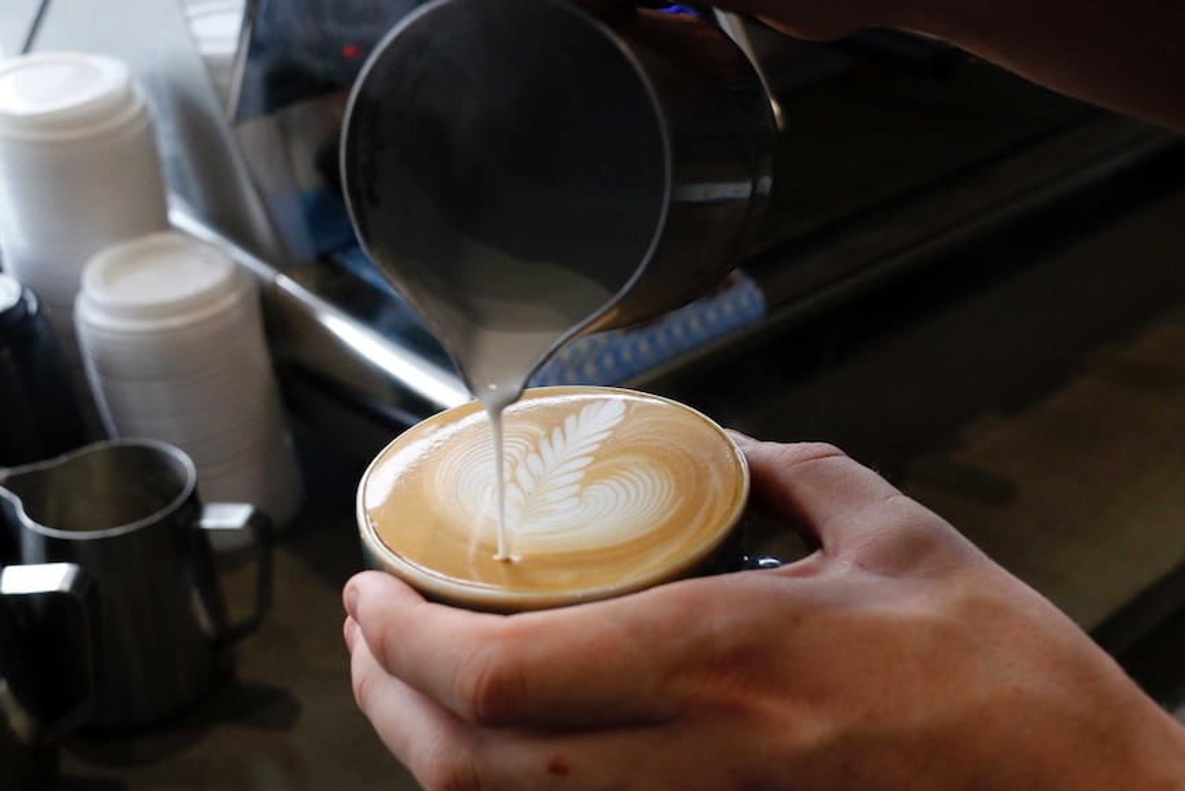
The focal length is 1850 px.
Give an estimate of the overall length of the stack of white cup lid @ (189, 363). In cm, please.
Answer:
~14.4 cm.
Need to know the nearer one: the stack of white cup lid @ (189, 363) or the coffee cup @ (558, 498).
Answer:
The coffee cup.
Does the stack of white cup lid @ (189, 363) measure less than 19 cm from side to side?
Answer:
Yes.
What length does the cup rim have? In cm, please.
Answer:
~10.6 cm.
